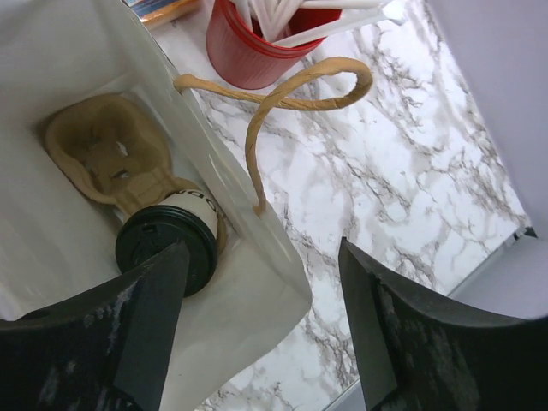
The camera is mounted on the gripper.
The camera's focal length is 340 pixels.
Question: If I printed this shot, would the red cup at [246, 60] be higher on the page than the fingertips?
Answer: Yes

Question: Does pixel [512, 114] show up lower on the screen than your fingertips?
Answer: No

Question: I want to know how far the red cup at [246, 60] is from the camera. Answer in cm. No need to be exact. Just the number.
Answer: 33

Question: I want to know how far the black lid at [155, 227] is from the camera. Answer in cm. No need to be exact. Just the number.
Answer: 28

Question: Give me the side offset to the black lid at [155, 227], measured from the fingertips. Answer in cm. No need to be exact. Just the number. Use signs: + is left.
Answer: 9

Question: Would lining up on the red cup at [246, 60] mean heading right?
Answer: No

